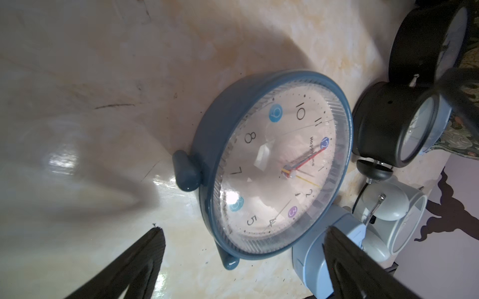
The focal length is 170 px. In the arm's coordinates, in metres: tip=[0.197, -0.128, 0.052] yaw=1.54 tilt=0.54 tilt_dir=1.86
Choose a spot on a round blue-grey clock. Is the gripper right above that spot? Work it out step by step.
Round blue-grey clock: pixel (265, 164)
Going straight down, the gripper lands at: (233, 225)
Error right in the image: about 0.024 m
Error up in the image: about 0.033 m
Image right, in the arm's axes = (cos(yaw), sin(yaw)) = (cos(1.54), sin(1.54)) = (0.031, 1.000)
Image up, in the arm's axes = (-sin(yaw), cos(yaw)) = (-1.000, 0.031)
Move = error right * image right + error up * image up = 0.024 * (0.031, 1.000) + 0.033 * (-1.000, 0.031) = (-0.032, 0.025) m
New position = tip + move = (0.197, -0.128) + (-0.032, 0.025) = (0.165, -0.103) m
Length of the move = sqrt((-0.032)^2 + 0.025^2) = 0.041 m
Lined up (within 0.02 m)? 0.041 >= 0.02, so no
